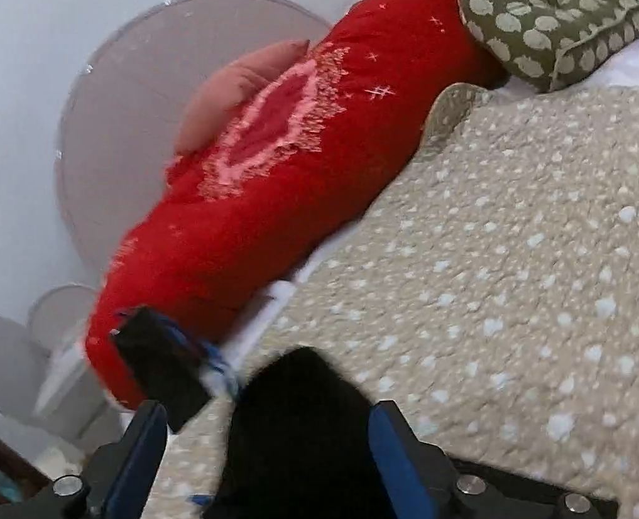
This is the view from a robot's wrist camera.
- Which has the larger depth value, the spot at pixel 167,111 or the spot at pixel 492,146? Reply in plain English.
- The spot at pixel 167,111 sits farther back.
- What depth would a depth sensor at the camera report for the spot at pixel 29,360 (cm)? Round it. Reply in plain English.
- Depth: 115 cm.
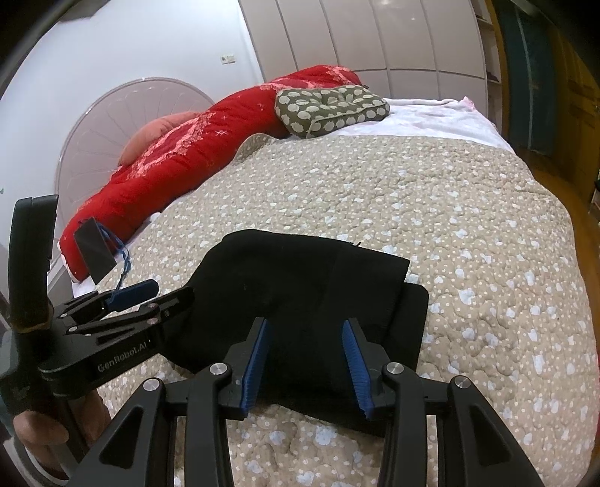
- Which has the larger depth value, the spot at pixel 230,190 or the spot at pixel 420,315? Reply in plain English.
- The spot at pixel 230,190 sits farther back.
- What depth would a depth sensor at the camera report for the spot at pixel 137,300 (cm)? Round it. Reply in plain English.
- Depth: 17 cm.
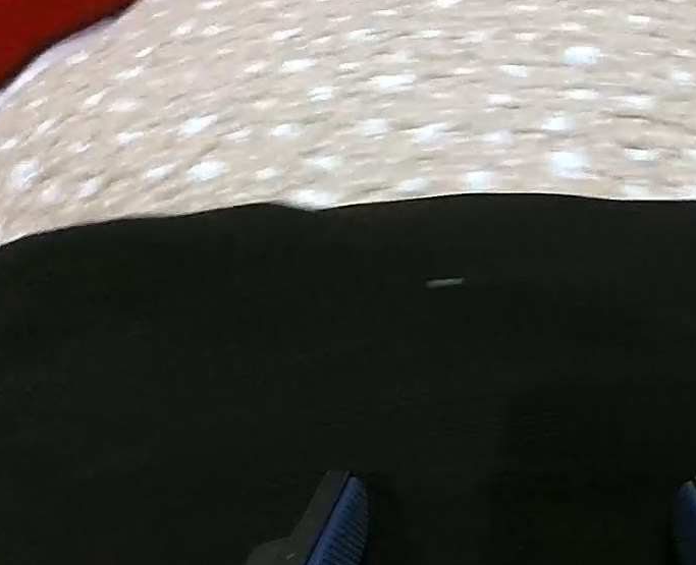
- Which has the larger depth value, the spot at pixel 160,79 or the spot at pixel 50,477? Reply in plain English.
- The spot at pixel 160,79 sits farther back.
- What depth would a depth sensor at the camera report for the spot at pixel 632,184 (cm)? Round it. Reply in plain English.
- Depth: 21 cm.
